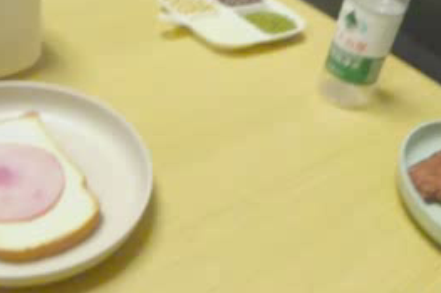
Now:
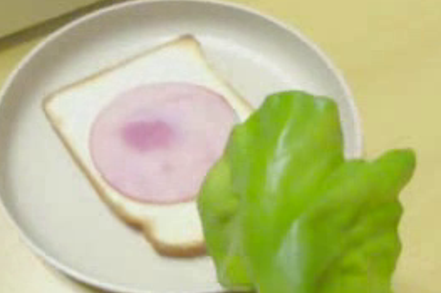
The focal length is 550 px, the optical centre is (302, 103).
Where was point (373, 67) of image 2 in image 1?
[177, 143]
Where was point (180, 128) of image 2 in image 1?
[19, 173]
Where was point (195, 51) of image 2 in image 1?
[37, 123]
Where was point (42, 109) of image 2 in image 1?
out of view
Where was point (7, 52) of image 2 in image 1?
out of view
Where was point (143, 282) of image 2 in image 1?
out of view
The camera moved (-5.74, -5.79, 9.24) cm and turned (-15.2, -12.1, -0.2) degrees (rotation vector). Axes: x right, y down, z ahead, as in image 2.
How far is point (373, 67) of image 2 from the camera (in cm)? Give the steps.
Same point in image 1: (177, 143)
Lens distortion: too large to triangulate
Estimated depth ≈ 37.8 cm
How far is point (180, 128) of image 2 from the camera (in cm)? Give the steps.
Same point in image 1: (19, 173)
Lens distortion: too large to triangulate
Estimated depth ≈ 28.8 cm
